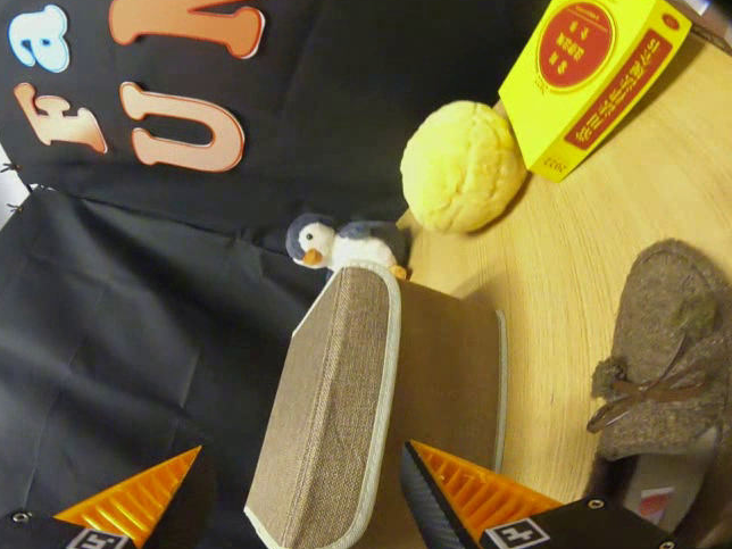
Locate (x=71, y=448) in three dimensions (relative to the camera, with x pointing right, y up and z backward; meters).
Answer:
(-0.733, -0.506, -0.623)

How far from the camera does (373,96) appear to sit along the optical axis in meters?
0.586

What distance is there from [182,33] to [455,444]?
772 mm

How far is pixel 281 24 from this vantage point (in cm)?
45.7

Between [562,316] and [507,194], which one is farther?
[507,194]

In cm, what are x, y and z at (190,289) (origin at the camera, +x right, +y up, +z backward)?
(-52.8, -4.7, -103.8)

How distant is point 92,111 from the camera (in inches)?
25.98

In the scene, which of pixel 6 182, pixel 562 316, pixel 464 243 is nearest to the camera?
pixel 562 316

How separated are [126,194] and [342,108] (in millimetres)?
840

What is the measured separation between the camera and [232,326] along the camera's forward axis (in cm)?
101.1

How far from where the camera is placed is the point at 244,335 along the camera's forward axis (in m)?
1.009

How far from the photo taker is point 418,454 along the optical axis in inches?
5.11

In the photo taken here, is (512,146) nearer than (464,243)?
Yes

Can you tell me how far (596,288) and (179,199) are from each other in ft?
3.581

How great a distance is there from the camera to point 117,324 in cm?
88.9

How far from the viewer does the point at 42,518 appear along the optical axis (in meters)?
0.046

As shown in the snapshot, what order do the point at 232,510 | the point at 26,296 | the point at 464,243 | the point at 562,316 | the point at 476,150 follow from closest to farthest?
1. the point at 562,316
2. the point at 476,150
3. the point at 464,243
4. the point at 232,510
5. the point at 26,296

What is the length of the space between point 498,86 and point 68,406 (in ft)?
4.121

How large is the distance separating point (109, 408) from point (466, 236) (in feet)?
3.098

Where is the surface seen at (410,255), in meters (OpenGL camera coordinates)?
(0.080, 0.039, -0.652)

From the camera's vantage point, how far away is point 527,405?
266mm

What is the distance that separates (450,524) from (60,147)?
131.1cm

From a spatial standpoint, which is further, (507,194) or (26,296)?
(26,296)
